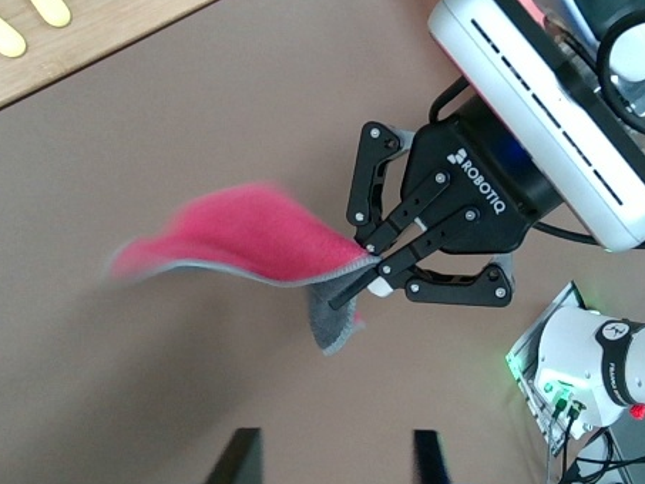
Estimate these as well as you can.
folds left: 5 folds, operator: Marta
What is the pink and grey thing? It is a piece of cloth.
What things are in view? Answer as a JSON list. ["cloth", "robot gripper", "robot arm", "robot base", "cables", "wooden surface", "yellow objects"]
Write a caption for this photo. A robot gripper swings a two-tone cloth above a plain brown surface.
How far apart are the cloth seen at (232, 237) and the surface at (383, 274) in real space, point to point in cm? 8.6 cm
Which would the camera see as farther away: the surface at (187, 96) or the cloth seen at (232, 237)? the surface at (187, 96)
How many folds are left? 5 folds
